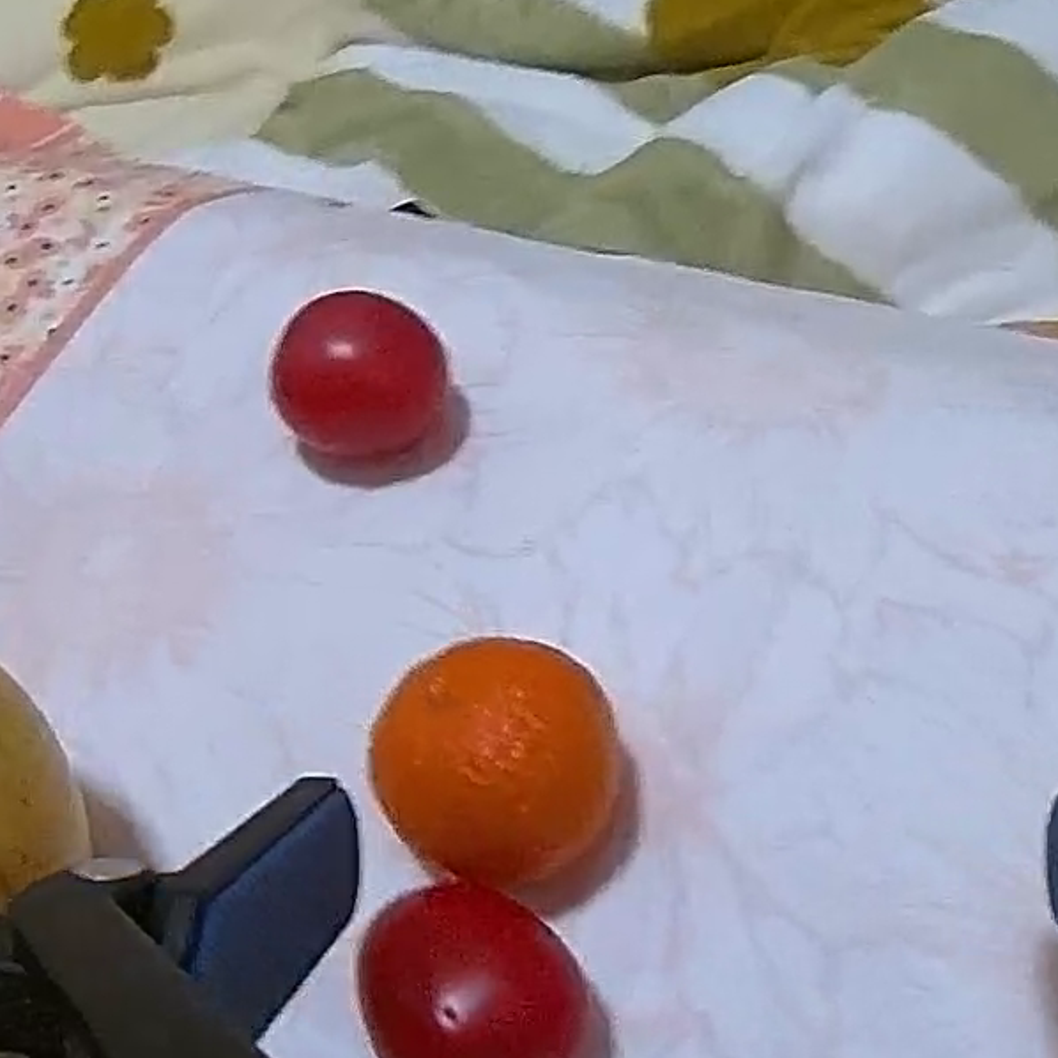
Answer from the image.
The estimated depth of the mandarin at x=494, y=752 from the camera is 6.8 inches.
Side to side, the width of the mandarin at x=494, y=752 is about 1.4 inches.
